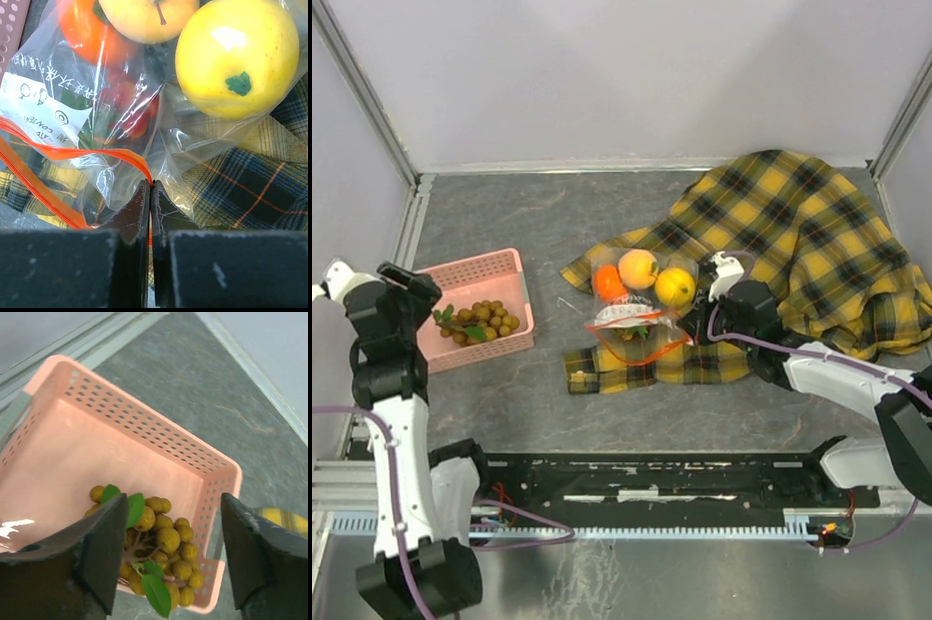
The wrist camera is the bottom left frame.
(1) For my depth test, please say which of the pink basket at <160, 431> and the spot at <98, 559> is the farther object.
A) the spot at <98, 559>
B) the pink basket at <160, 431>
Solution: B)
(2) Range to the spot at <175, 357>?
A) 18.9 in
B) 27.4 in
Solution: A)
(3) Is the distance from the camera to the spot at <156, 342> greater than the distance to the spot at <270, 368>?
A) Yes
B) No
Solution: B)
